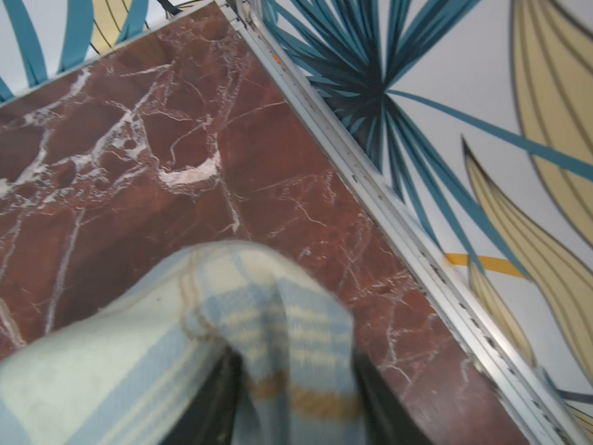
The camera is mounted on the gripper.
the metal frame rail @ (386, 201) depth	0.305 m.
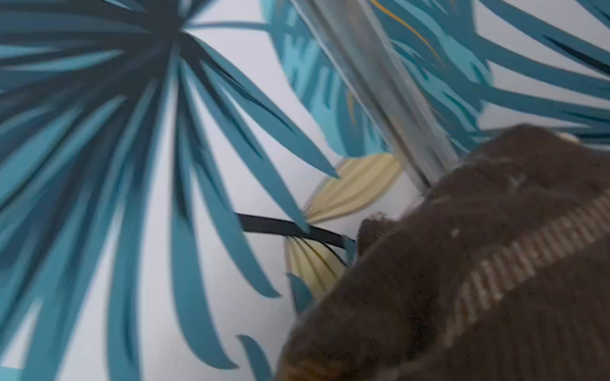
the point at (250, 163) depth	0.366 m.
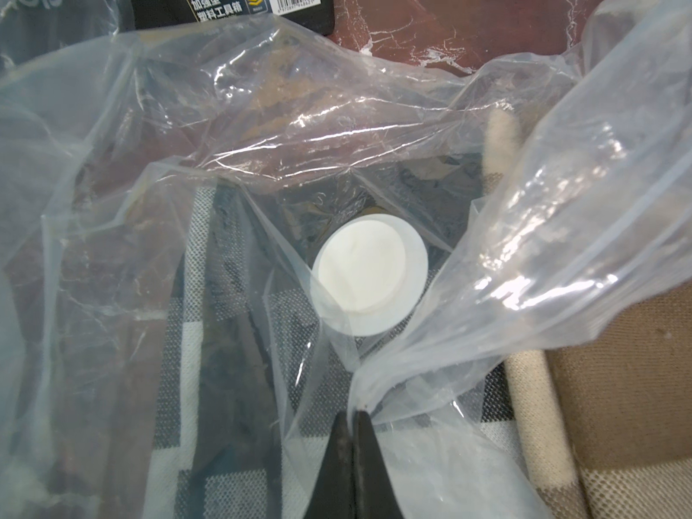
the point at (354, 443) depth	0.078 m.
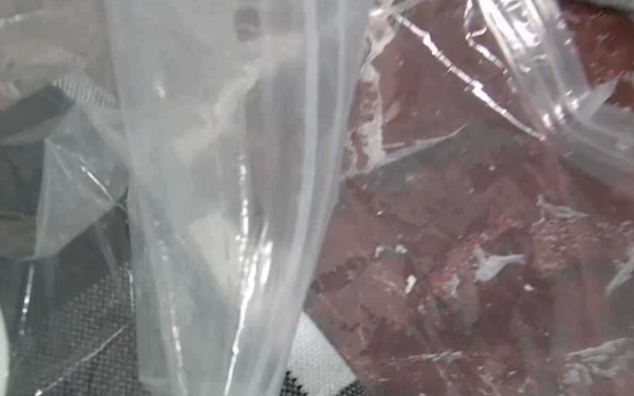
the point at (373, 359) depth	0.189 m.
